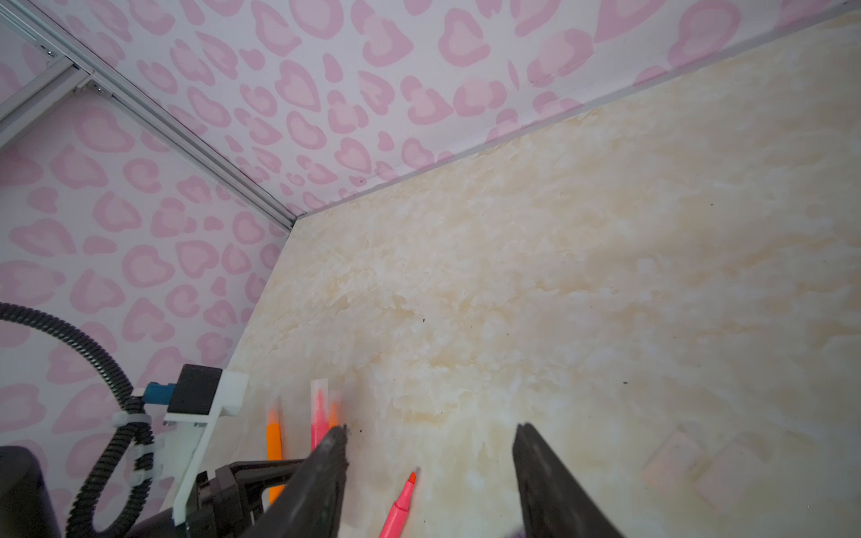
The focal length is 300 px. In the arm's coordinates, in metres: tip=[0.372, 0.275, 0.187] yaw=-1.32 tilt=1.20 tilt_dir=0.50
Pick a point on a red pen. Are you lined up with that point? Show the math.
Red pen: pixel (399, 512)
Spot straight below the gripper: (563, 484)
Offset right in the picture ≈ -0.134 m
Offset up in the picture ≈ -0.013 m
Picture right, in the arm's axes = (cos(yaw), sin(yaw)) = (cos(-1.32), sin(-1.32)) = (0.248, -0.969)
Picture up, in the arm's axes = (-sin(yaw), cos(yaw)) = (0.969, 0.248)
Move = offset right × picture right + offset up × picture up = -0.134 × (0.248, -0.969) + (-0.013) × (0.969, 0.248) = (-0.046, 0.127) m
Goal = tip + move = (0.372, 0.275) + (-0.046, 0.127) = (0.326, 0.402) m
Length of the move = √((-0.046)² + 0.127²) = 0.135 m
Lined up (within 0.02 m)? 0.135 ≥ 0.02, so no
